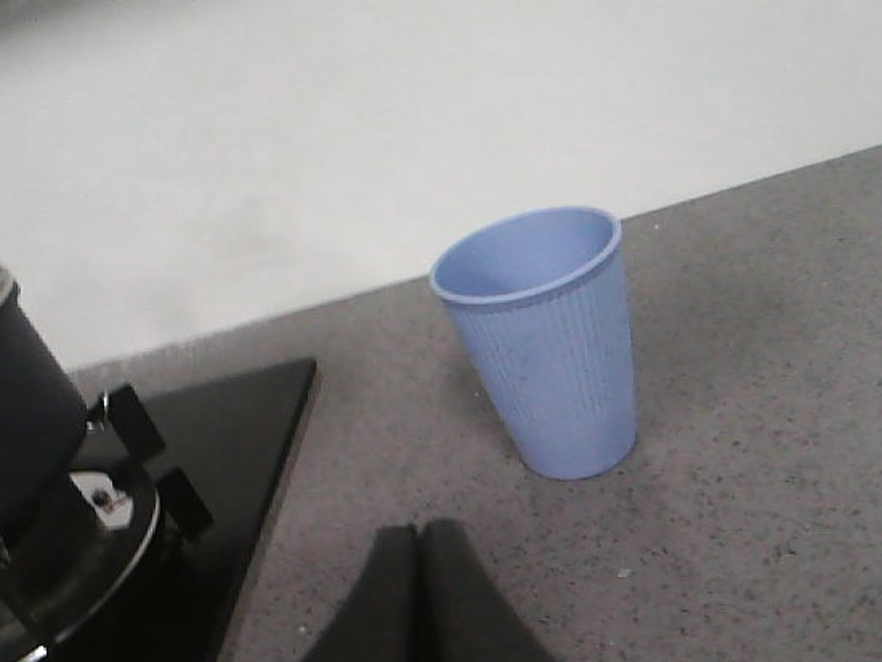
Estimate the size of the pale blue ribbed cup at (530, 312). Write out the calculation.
Physical span ≈ 12.0 cm
Edge pixels: (522, 214), (545, 474)
Span in pixels = √((545 - 522)² + (474 - 214)²) = 261 px
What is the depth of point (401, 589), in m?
0.09
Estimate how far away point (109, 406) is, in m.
0.44
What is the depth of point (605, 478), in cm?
35.6
